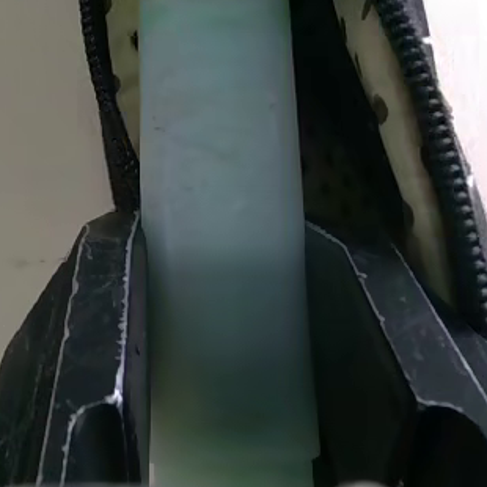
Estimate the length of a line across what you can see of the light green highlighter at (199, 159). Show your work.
True size ~ 2.2 cm
Edge pixels: (140, 162), (299, 156)
Apparent size = sqrt((299 - 140)**2 + (162 - 156)**2) = 159 px
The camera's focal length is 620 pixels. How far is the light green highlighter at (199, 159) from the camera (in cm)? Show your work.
Distance from the camera = focal length * true size / apparent size = 620 * 2.2 / 159 = 8.6 cm
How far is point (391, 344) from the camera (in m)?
0.061
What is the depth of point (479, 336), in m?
0.063
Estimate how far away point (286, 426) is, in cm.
8.0
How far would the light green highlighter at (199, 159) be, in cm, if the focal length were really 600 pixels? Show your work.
Distance from the camera = focal length * true size / apparent size = 600 * 2.2 / 159 = 8.3 cm
